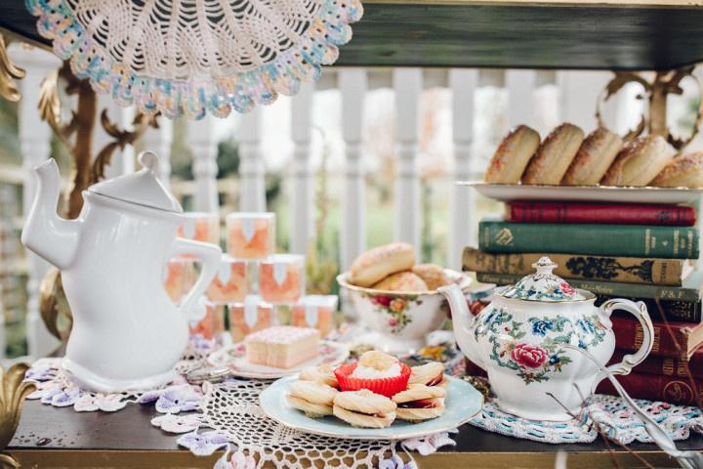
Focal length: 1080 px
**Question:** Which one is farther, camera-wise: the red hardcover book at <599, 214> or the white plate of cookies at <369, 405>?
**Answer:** The red hardcover book is further away.

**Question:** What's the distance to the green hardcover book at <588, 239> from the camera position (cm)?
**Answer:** Maybe 104.8 cm.

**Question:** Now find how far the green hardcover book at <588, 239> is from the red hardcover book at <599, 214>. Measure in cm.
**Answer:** Looks like 3.2 cm.

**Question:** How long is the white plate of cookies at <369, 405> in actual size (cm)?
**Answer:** 19.0 cm, roughly.

